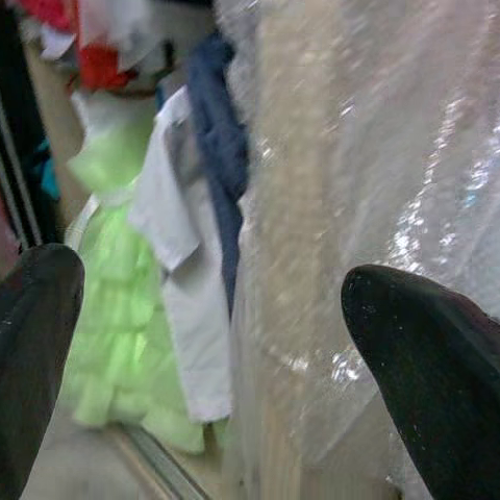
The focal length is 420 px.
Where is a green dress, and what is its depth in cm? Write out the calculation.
Location: (120, 377)
Opposite edges: (88, 144), (134, 423)
Size in the image = √((134 − 88)² + (423 − 144)²) = 283 px
Actual size ≈ 51.3 cm
Depth = focal length × actual size / size in the image = 420 × 51.3 / 283 = 76.1 cm
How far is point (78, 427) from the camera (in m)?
0.984
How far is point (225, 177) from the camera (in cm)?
52.3
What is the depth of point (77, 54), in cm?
54.6
